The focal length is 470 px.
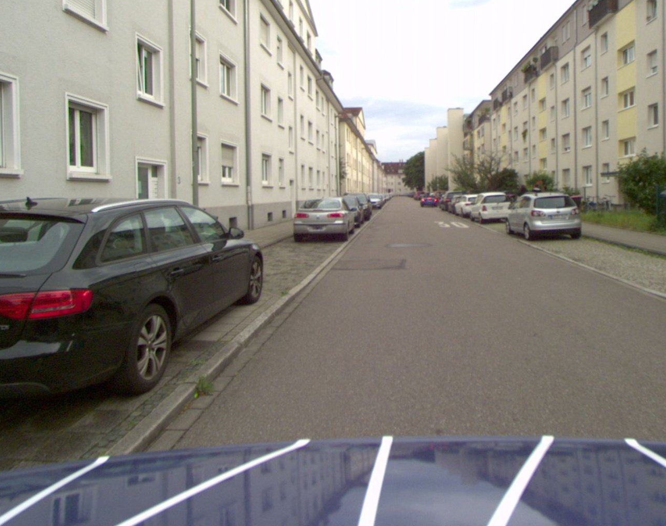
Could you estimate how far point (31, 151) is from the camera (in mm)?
8410

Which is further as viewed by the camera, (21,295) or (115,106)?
(115,106)

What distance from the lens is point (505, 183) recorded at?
47837 millimetres

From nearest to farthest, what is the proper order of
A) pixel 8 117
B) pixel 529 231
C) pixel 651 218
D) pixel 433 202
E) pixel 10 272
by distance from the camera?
pixel 10 272
pixel 8 117
pixel 529 231
pixel 651 218
pixel 433 202

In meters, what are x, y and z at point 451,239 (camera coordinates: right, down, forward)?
(4.25, -0.83, 16.33)

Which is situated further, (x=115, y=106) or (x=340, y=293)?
(x=115, y=106)

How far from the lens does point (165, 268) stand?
14.6 feet

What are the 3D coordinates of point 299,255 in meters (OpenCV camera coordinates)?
(-0.80, -0.24, 12.98)

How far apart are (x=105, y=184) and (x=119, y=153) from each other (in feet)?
3.07

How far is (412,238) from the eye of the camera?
55.1 feet

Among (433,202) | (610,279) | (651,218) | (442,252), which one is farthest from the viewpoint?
(433,202)

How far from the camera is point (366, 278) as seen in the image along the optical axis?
30.5 ft

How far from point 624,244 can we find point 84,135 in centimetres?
1390

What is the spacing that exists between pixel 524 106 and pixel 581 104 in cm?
1617

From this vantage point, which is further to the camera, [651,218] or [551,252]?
[651,218]

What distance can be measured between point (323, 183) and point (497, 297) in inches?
1229

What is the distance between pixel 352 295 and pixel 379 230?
12846mm

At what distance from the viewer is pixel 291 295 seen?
803 cm

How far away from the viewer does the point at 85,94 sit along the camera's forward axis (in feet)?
31.4

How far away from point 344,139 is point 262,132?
35773mm

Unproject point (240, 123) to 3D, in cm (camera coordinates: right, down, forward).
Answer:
(-347, -541, 1833)

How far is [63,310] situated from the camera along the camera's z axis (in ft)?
10.2

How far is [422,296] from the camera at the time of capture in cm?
758
